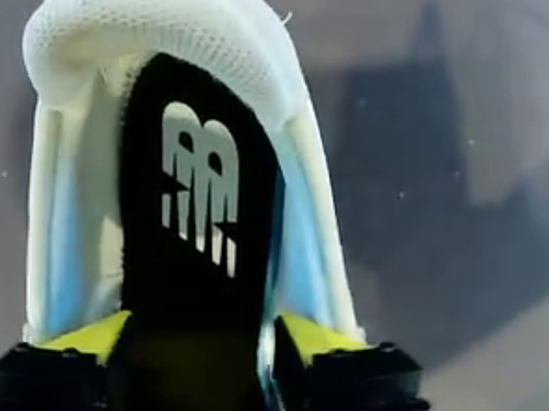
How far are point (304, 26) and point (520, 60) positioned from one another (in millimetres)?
134

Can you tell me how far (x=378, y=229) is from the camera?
19.0cm

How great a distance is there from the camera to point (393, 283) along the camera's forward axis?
0.199m

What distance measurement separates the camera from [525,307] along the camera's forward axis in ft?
0.736

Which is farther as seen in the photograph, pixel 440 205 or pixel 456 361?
pixel 456 361

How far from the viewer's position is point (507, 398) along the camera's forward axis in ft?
0.803

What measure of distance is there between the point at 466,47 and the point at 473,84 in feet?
0.065

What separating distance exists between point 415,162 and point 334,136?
0.150 feet

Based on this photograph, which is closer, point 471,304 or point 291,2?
point 291,2

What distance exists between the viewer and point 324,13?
0.164 meters

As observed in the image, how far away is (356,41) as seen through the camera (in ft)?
0.556

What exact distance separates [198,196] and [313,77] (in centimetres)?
8.1

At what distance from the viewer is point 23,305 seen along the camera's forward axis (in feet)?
0.561

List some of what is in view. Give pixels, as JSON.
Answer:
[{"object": "white shoe", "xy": [153, 17]}]

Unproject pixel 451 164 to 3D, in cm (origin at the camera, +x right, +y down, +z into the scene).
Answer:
(9.3, -1.9, 19.0)

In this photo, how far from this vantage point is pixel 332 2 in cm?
16.4

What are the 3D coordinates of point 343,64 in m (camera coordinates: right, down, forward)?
(0.033, -0.063, 0.171)

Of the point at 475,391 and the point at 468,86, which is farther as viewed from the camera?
the point at 475,391
